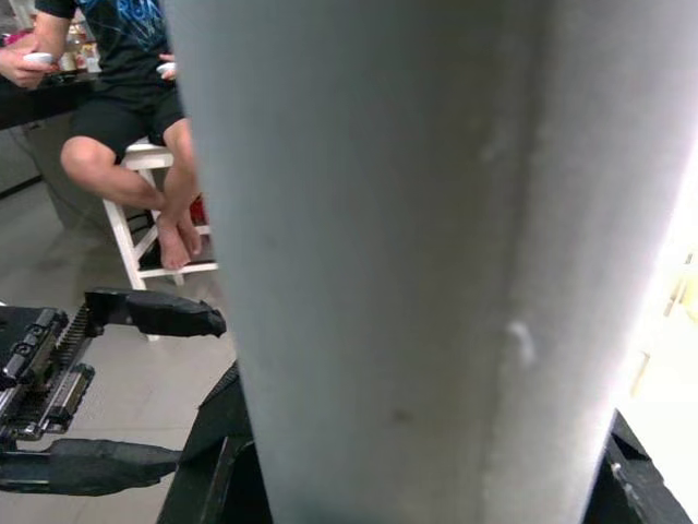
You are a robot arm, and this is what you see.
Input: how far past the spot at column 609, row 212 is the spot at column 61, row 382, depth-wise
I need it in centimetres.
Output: 16 centimeters
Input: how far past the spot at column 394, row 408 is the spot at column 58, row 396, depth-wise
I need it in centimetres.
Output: 15 centimeters
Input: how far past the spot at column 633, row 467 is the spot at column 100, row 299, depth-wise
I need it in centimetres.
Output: 17 centimeters
